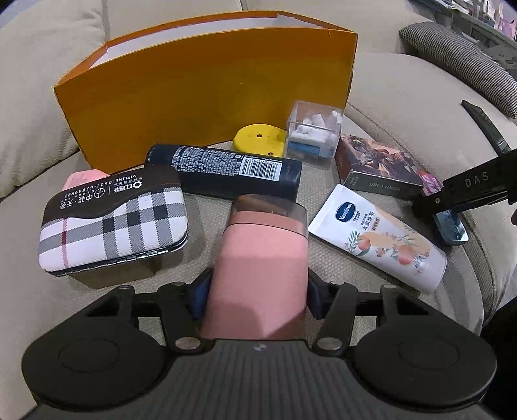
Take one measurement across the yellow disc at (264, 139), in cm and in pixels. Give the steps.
Physical size ≈ 4.8 cm
Opposite edges: (234, 136), (285, 142)
Size in pixels = √((285 - 234)² + (142 - 136)²) = 51 px
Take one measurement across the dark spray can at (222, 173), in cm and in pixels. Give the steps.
Physical size ≈ 3.9 cm
Opposite edges: (219, 198), (226, 149)
Size in pixels = √((226 - 219)² + (198 - 149)²) = 49 px
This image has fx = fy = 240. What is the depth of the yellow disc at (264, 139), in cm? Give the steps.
Depth = focal length × physical size / size in pixels = 240 × 4.8 / 51 = 22.6 cm
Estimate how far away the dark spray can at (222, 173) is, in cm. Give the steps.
Depth = focal length × physical size / size in pixels = 240 × 3.9 / 49 = 19.1 cm
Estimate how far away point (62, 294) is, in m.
0.142
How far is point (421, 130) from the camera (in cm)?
25.0
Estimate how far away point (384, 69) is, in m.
0.396
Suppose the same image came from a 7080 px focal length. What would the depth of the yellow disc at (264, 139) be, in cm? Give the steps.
Depth = focal length × physical size / size in pixels = 7080 × 4.8 / 51 = 666.4 cm
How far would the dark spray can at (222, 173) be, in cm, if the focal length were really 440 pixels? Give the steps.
Depth = focal length × physical size / size in pixels = 440 × 3.9 / 49 = 35.0 cm
